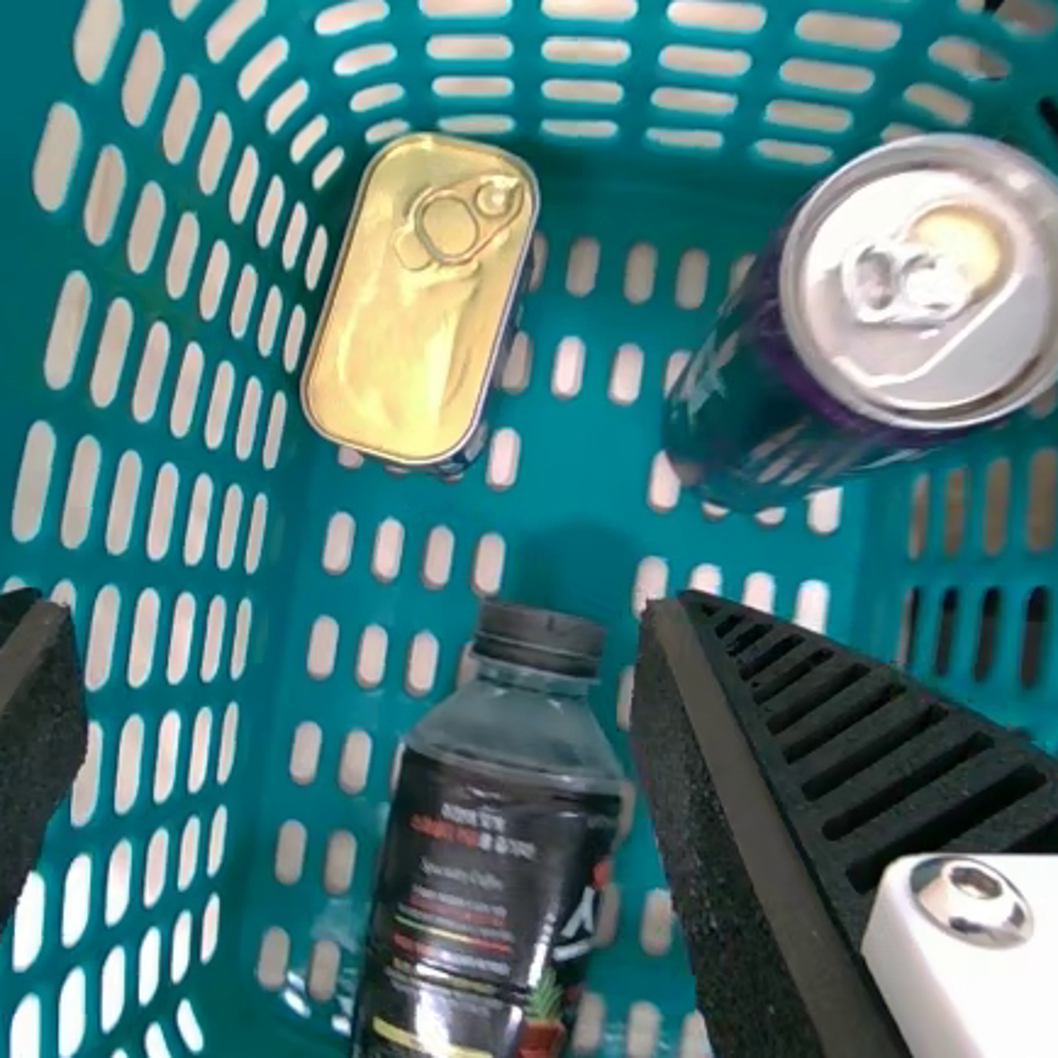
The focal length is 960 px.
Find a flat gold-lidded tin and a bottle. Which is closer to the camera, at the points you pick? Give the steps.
Flat gold-lidded tin: pixel (422, 301), depth ≈ 29.2 cm
Bottle: pixel (483, 915), depth ≈ 25.5 cm
Compare the depths: 25.5 < 29.2
Closer: bottle
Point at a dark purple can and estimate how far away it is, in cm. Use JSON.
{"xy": [910, 301], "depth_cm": 17.2}
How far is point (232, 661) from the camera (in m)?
0.301
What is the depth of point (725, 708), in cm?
9.7
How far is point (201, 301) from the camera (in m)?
0.258
